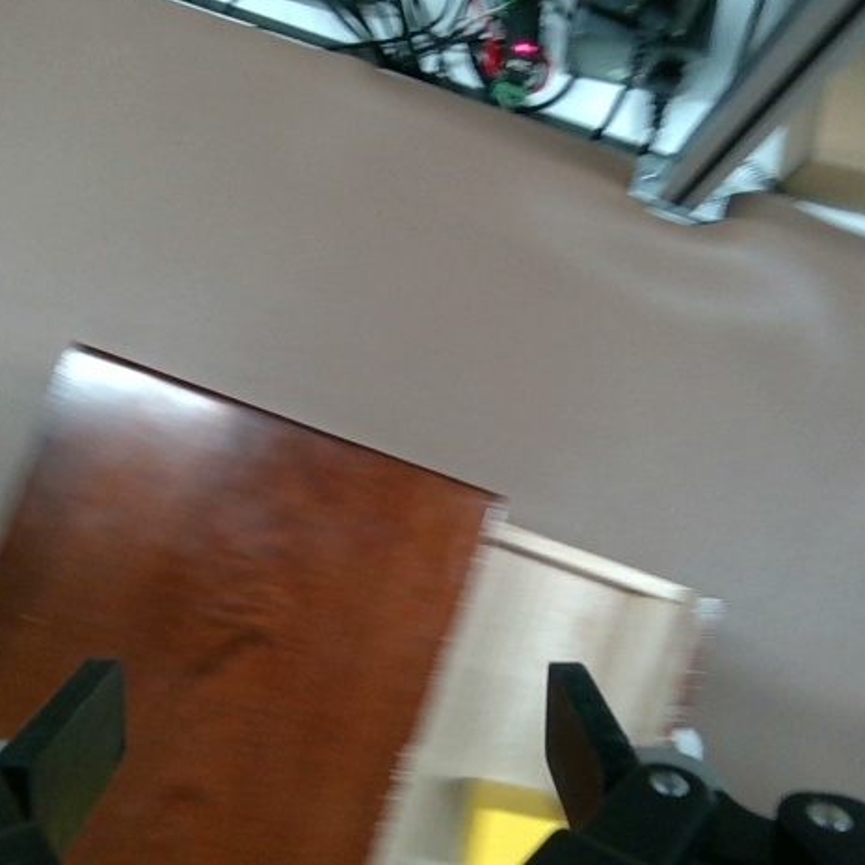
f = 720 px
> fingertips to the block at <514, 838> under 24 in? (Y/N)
Y
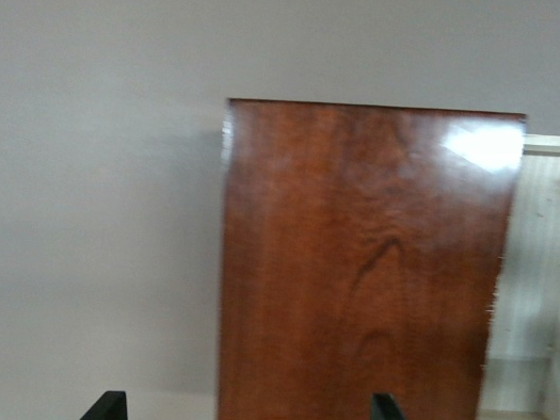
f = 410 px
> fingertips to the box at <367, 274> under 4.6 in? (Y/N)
N
